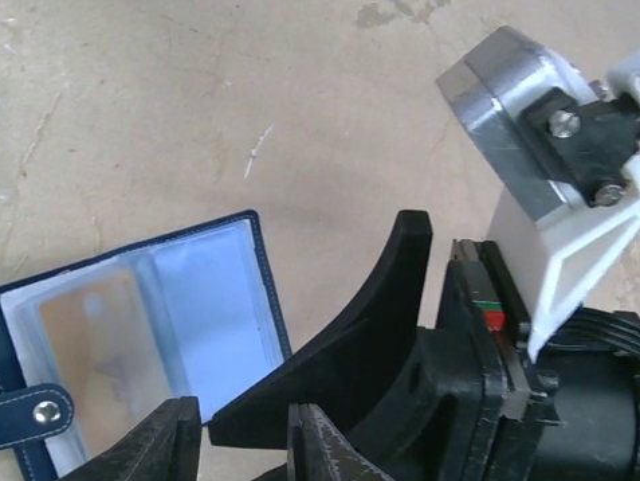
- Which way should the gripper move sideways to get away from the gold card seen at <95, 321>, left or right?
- Right
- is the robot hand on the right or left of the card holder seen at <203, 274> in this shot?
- Right
